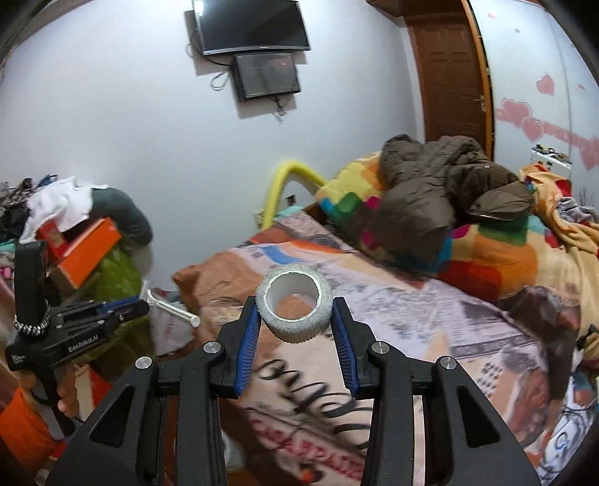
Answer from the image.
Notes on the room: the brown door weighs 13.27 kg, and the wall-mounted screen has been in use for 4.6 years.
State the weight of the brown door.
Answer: The brown door weighs 13.27 kg.
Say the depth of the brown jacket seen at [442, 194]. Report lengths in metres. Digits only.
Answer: 0.429
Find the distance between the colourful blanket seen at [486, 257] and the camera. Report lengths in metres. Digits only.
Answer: 0.384
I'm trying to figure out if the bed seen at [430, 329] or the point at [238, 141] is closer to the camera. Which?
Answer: bed seen at [430, 329]
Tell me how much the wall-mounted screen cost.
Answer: I can't tell what the screen cost from a photo.
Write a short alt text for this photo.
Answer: A black gripper with blue pads holds a pale grey ring above a bed in a cluttered bedroom.
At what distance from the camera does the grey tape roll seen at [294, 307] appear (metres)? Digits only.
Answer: 0.477
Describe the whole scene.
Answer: A gripper holds a pale ring in front of a bed with a printed cover, with a colourful blanket and a dark puffy garment piled on it. A screen is mounted on the pale wall, and a brown door stands at the back near a surface decorated with pink hearts. On the left, a second black gripper is held in someone's hand near a heap of cloth and other items.
